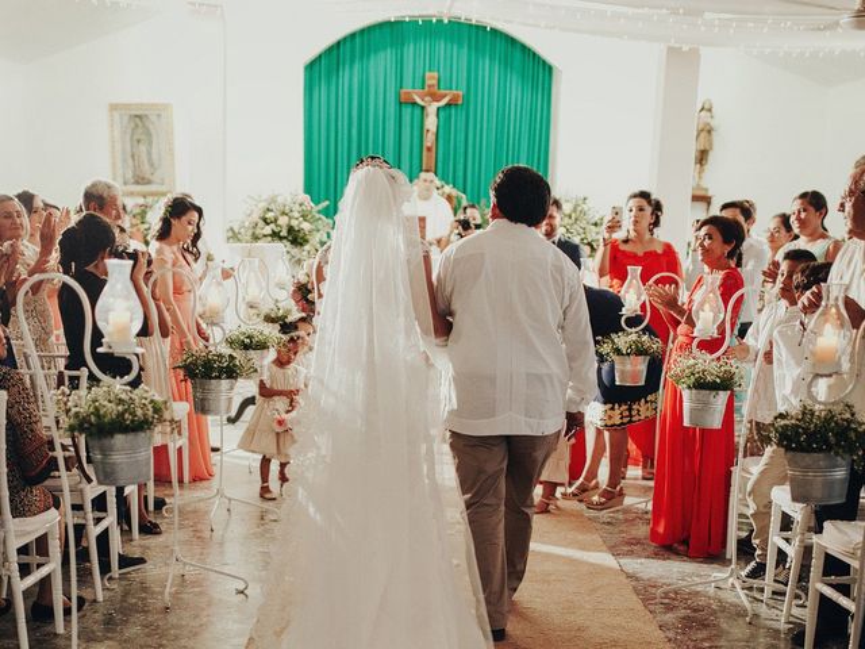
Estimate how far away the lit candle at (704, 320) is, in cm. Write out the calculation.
Endpoints: (704, 308), (704, 336)
Physical span ≈ 12.9 cm
Span in pixels = 336 - 308 = 28 px
Focal length ≈ 900 px
Distance from the camera = focal length * physical span / span in pixels = 900 * 12.9 / 28 = 414.6 cm
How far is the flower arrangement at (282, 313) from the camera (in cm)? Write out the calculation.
Endpoints: (261, 317), (303, 312)
Physical span ≈ 25.2 cm
Span in pixels = sqrt((303 - 261)^2 + (317 - 312)^2) = 42 px
Distance from the camera = focal length * physical span / span in pixels = 900 * 25.2 / 42 = 540.0 cm
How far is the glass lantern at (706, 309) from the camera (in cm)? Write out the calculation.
Endpoints: (704, 273), (711, 339)
Physical span ≈ 30.4 cm
Span in pixels = sqrt((711 - 704)^2 + (339 - 273)^2) = 66 px
Distance from the camera = focal length * physical span / span in pixels = 900 * 30.4 / 66 = 414.5 cm
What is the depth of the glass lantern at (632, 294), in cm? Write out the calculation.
Endpoints: (628, 266), (635, 314)
Physical span ≈ 23.8 cm
Span in pixels = sqrt((635 - 628)^2 + (314 - 266)^2) = 49 px
Distance from the camera = focal length * physical span / span in pixels = 900 * 23.8 / 49 = 437.1 cm
